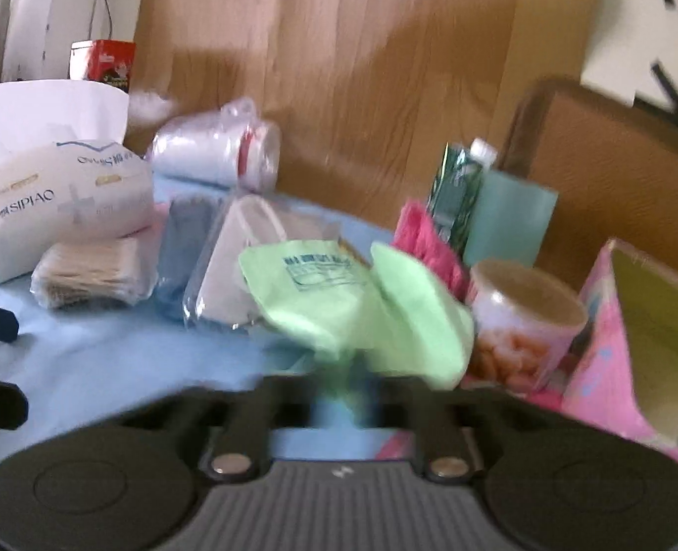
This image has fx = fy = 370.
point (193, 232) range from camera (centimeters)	24.8
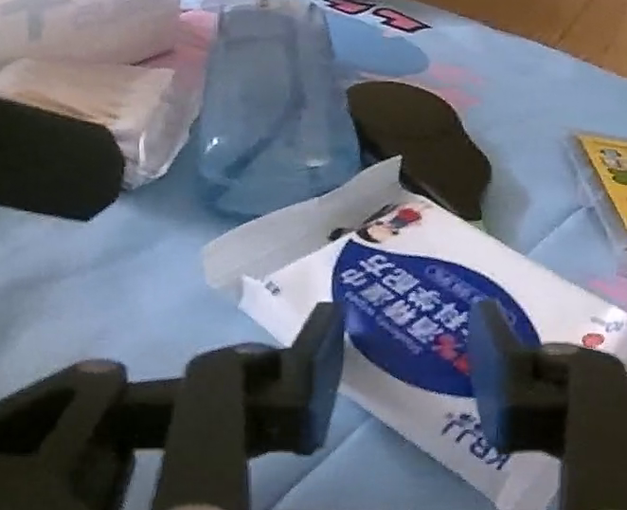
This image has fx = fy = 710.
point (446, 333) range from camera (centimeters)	16.5
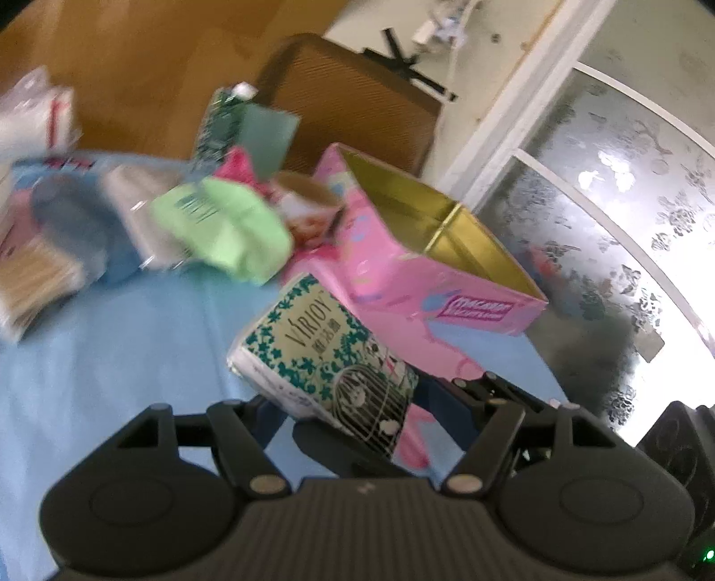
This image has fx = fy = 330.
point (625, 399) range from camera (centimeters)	45.8
